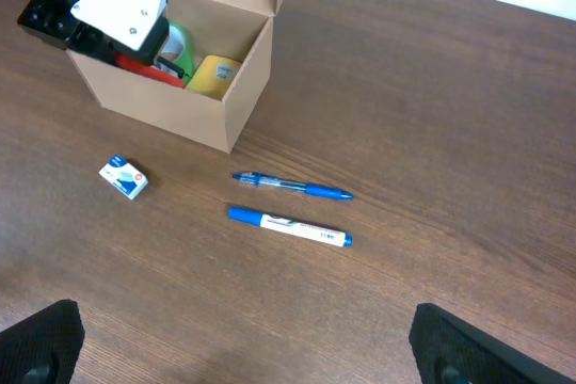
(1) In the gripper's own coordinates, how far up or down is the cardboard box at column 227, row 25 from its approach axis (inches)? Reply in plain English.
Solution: To line the gripper up with the cardboard box at column 227, row 25 in its own frame, it must move 3.2 in up.
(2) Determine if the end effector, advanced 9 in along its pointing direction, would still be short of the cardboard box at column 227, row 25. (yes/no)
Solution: yes
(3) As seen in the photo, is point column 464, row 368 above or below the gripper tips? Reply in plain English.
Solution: In the photo, point column 464, row 368 is below the gripper tips.
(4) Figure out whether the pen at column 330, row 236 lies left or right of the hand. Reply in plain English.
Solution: In this image, the pen at column 330, row 236 sits on the gripper's right.
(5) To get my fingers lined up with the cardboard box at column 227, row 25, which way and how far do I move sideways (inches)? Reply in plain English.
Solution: The sideways correction needed to align the end effector with the cardboard box at column 227, row 25 is 1.1 in to the left.
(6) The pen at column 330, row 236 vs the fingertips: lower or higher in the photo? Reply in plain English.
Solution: In the photo, the pen at column 330, row 236 appears higher than the fingertips.
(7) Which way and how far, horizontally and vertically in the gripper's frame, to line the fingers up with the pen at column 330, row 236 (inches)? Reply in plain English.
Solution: To line the gripper up with the pen at column 330, row 236 in its own frame, it should move 3.5 in to the right and 5.2 in down.
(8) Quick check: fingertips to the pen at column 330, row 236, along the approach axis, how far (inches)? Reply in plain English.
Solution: The axial distance from the jaws to the pen at column 330, row 236 is 10.0 in.
